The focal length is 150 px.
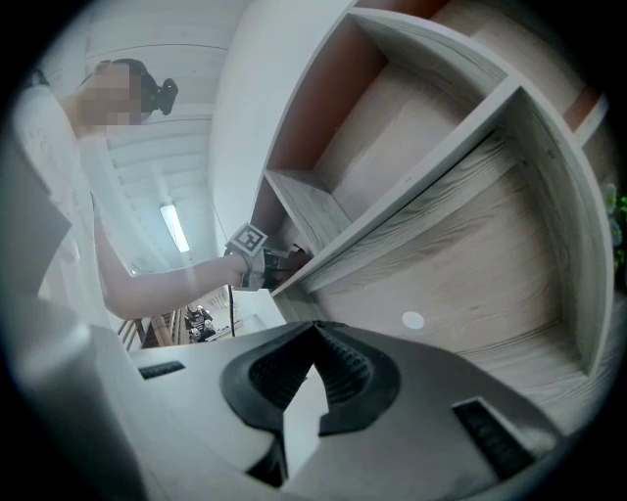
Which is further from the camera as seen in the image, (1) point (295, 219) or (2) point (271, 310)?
(2) point (271, 310)

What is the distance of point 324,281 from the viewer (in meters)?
0.436

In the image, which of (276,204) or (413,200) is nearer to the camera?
(413,200)

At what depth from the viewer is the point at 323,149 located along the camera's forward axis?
0.998 feet

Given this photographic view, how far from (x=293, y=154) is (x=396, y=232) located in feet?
0.844

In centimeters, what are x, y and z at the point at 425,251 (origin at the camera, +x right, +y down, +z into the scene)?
(19.7, 0.8, 22.3)

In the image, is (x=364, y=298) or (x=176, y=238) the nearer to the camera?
(x=364, y=298)

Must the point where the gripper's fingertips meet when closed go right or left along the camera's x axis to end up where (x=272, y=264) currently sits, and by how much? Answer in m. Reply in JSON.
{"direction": "left", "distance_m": 0.094}

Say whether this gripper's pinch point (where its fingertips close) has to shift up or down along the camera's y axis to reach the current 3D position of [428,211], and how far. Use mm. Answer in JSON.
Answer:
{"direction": "up", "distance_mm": 110}

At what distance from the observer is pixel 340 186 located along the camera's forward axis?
0.316m

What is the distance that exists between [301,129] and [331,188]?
146 millimetres

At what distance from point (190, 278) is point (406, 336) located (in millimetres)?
505

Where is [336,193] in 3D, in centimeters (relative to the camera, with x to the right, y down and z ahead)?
(5.3, -12.7, 33.0)

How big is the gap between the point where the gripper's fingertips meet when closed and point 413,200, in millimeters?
233

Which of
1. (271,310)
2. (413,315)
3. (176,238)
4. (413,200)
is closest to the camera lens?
(413,200)

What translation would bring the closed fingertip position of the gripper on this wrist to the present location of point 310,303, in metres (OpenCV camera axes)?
(-0.006, 0.149, 0.402)

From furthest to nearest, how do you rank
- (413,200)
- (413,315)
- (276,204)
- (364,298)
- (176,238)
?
(176,238) > (276,204) > (364,298) > (413,315) > (413,200)

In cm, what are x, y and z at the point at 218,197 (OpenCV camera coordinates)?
(-96.9, -51.6, 131.6)

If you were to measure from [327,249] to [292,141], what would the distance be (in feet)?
0.718

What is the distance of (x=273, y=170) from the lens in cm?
28.7

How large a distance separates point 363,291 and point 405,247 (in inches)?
6.13

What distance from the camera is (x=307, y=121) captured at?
0.220 meters

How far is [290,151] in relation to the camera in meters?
0.267

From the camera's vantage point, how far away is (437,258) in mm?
211

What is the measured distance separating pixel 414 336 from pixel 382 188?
33.7 centimetres

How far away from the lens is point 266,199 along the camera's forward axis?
1.199ft

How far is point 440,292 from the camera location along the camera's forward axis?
0.717 ft
